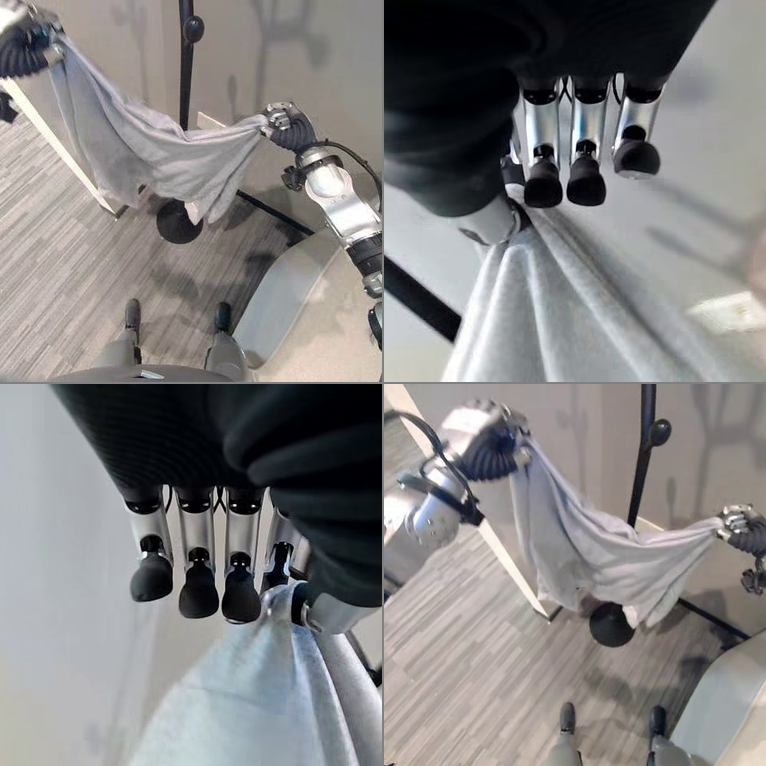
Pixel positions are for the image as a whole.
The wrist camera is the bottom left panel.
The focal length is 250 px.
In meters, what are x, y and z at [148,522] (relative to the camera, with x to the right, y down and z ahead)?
(-0.020, -0.025, 0.124)

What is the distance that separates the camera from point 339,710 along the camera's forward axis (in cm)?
12.0

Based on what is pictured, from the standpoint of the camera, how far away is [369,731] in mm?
117

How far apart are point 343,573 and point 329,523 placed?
19mm

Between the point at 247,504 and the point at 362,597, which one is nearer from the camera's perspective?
the point at 362,597

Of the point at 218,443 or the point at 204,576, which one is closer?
the point at 218,443

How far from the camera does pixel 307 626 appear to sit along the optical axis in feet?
0.386

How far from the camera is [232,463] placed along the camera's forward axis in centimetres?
6.8

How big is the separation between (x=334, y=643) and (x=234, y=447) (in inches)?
4.78

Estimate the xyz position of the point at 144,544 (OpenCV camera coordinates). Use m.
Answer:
(-0.023, -0.015, 0.130)

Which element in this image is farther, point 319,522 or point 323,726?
point 323,726

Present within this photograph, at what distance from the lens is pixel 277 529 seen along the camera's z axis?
0.439ft

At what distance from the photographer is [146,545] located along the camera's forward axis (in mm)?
130

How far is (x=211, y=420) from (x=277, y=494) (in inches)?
0.98

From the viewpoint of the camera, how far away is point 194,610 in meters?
0.136

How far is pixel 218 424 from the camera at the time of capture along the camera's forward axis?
6.4 cm

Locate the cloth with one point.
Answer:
(273, 686)

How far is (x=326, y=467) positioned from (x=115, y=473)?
68mm
